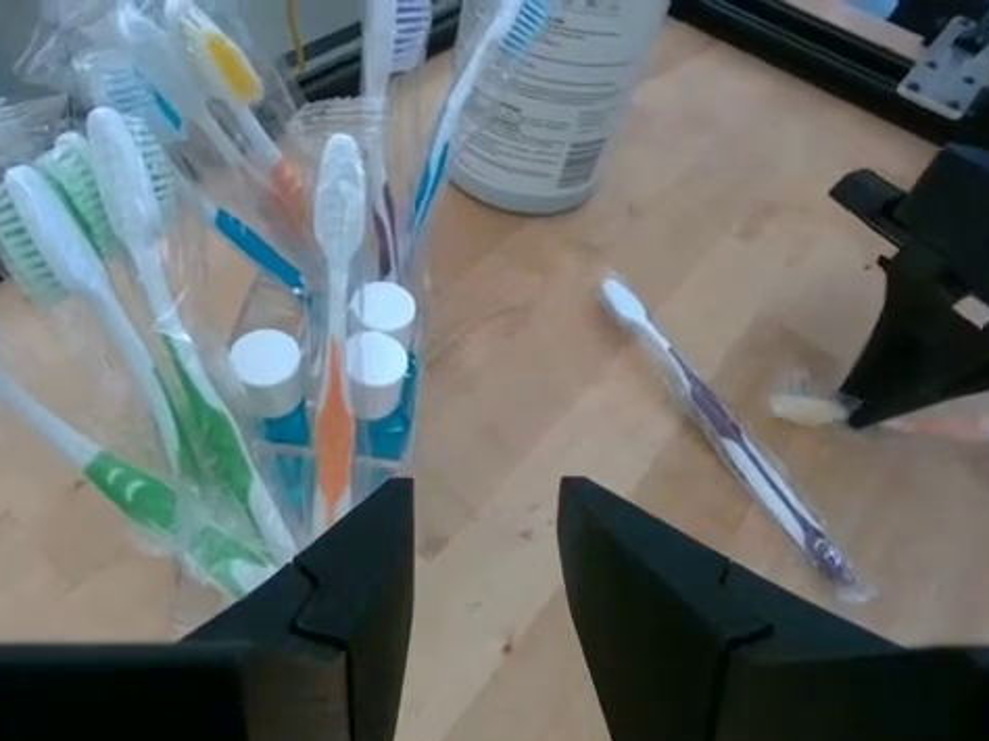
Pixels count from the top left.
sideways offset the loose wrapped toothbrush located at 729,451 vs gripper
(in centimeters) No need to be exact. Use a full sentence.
To line the gripper up with the loose wrapped toothbrush located at 729,451, it needs to move 14 centimetres right.
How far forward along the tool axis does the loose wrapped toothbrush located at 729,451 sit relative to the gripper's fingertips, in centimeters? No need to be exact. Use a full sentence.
In the gripper's forward direction, the gap from the tips to the loose wrapped toothbrush located at 729,451 measures 19 centimetres.
